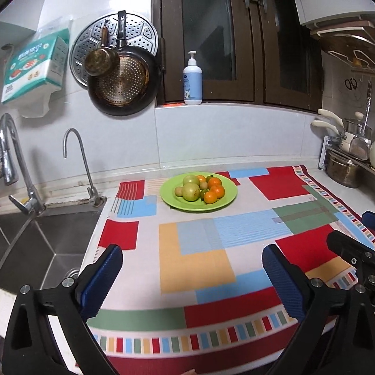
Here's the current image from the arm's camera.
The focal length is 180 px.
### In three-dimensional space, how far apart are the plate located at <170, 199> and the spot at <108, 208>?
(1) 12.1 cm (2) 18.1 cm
(2)

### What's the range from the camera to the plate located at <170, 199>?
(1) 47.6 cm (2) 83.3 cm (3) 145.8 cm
(1)

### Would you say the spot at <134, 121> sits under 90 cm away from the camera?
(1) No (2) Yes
(2)

